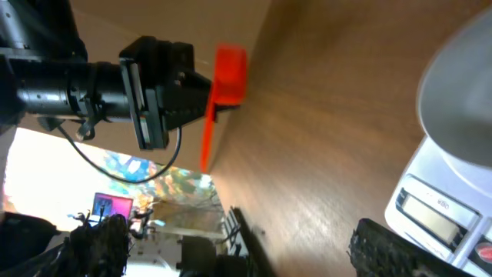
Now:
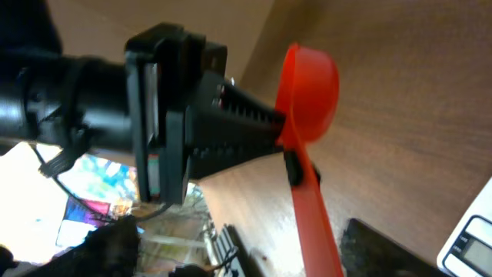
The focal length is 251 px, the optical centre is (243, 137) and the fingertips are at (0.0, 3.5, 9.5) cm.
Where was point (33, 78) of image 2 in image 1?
[71, 77]
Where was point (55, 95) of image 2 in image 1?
[84, 86]
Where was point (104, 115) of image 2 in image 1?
[112, 95]
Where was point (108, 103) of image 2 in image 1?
[114, 88]
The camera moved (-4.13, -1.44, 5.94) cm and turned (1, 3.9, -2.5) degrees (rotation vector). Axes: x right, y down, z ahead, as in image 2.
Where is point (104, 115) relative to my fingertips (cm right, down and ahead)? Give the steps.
In image 1: (112, 95)
Lens distortion: too large to triangulate
Depth: about 12.9 cm
Right of the camera = (x - centre x) * depth / focal length = (104 - 243) * 12.9 / 251 = -7.1 cm
Down from the camera = (y - centre y) * depth / focal length = (115 - 137) * 12.9 / 251 = -1.1 cm
From the fingertips = (right, down, depth) - fingertips = (-7.1, -1.1, 12.9) - (0.0, 3.5, 9.5) = (-7.1, -4.6, 3.4) cm
Between the fingers? no
